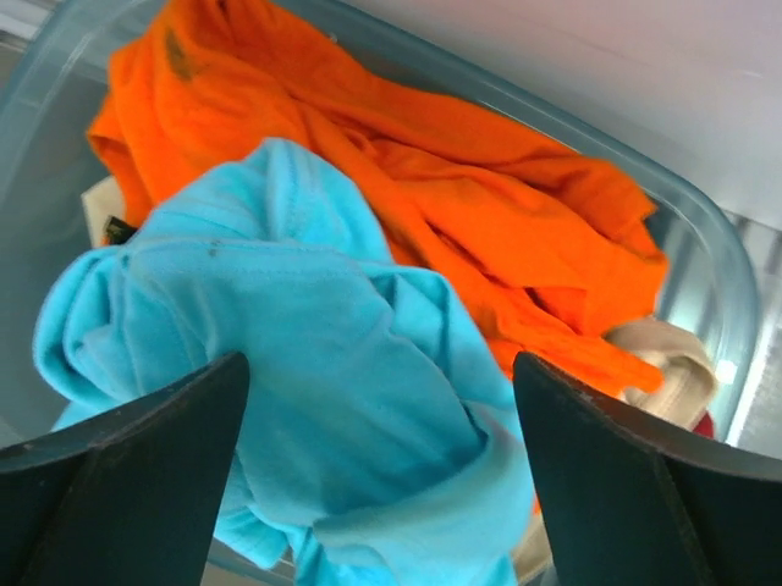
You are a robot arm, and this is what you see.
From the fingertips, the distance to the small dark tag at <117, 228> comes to 15 cm.
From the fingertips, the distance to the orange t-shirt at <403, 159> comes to 10 cm.
